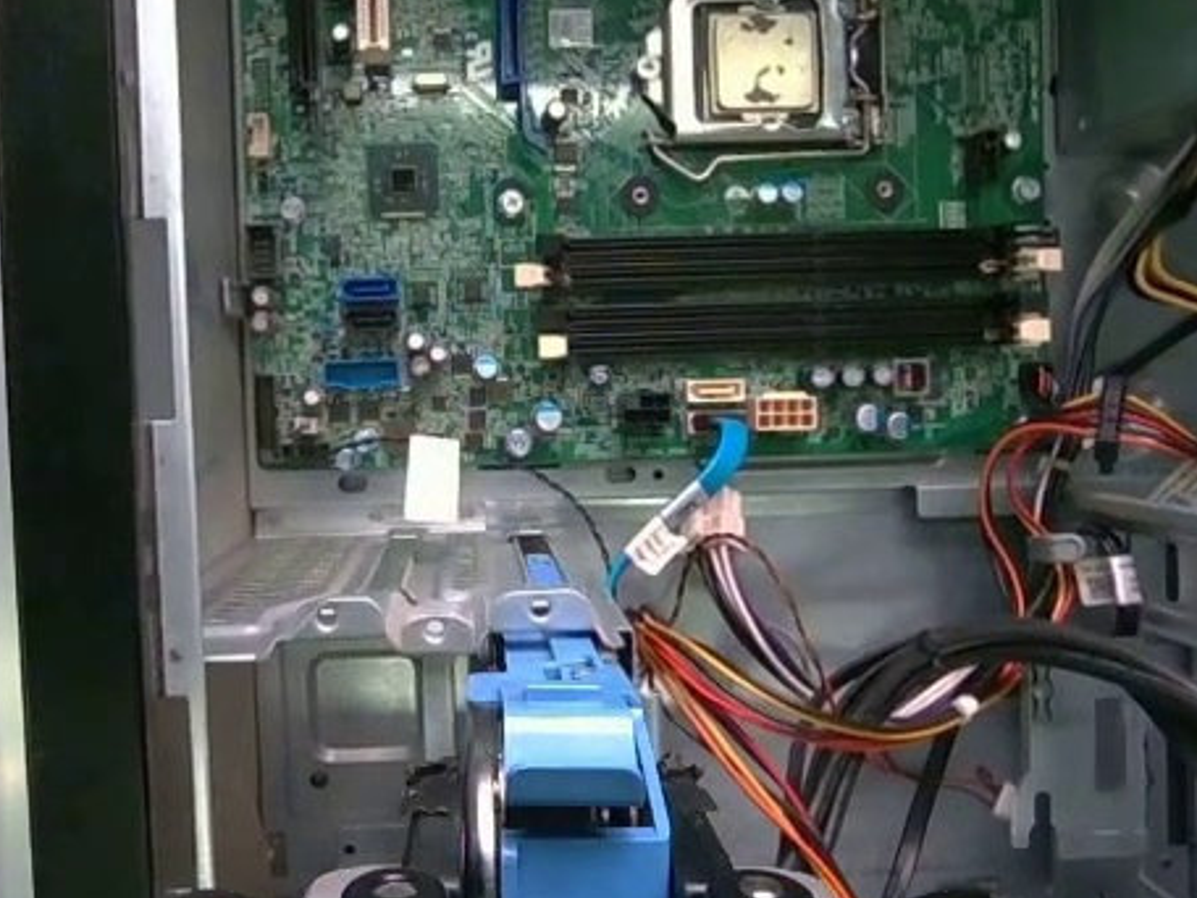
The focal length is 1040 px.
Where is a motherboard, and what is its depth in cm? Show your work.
Pixel: (647, 77)
Edge pixels: (241, 122), (1045, 118)
Size in pixels = √((1045 - 241)² + (122 - 118)²) = 804 px
True size ≈ 24.9 cm
Depth = focal length × true size / size in pixels = 1040 × 24.9 / 804 = 32.2 cm
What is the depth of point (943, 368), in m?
0.32
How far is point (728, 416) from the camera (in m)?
0.32
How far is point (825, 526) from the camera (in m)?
0.34
